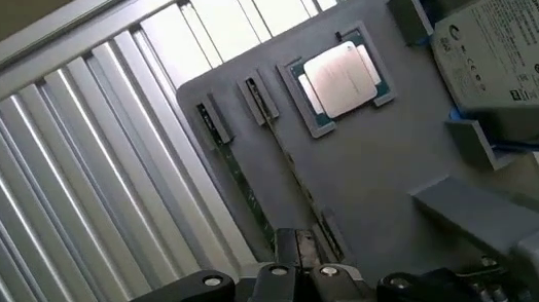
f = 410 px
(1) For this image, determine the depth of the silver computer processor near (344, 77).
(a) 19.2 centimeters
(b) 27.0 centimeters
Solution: b
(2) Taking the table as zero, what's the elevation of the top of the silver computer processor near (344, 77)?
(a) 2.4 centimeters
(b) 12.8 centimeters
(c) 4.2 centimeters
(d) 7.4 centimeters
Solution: a
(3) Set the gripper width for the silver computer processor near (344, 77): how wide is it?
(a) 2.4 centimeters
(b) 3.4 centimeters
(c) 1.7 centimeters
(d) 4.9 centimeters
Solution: d
